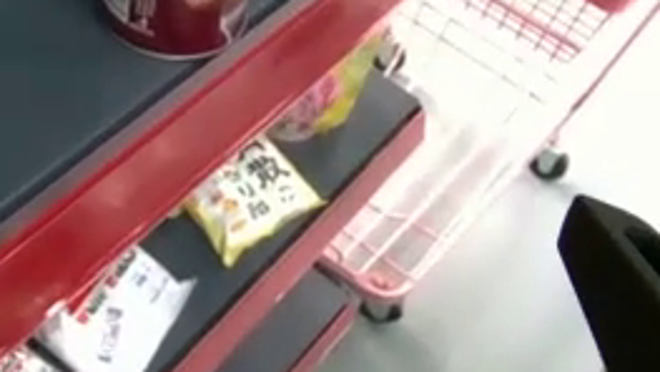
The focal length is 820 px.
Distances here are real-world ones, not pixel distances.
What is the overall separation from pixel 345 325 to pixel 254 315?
0.51m

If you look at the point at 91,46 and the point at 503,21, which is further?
the point at 503,21

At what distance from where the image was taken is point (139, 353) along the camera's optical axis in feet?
2.22

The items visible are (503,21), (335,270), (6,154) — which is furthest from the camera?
(335,270)

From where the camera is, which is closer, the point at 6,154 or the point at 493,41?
the point at 6,154

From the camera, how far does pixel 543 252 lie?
1.61 meters

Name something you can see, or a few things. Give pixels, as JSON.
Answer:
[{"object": "red wire cart", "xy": [565, 18]}]

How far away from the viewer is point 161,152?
1.065 ft

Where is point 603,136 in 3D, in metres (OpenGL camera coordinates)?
(0.549, 0.094, -1.830)

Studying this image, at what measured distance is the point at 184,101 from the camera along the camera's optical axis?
330mm

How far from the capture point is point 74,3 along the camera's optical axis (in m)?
0.34

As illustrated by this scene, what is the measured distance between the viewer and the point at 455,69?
1.00 meters

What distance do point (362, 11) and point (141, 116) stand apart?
14.9 cm

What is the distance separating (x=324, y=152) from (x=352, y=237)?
438mm

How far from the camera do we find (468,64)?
100.1 cm

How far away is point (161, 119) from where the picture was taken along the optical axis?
1.054ft

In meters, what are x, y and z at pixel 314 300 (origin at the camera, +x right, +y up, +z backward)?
(-0.028, -0.175, -1.246)

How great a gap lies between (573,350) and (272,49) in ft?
4.21
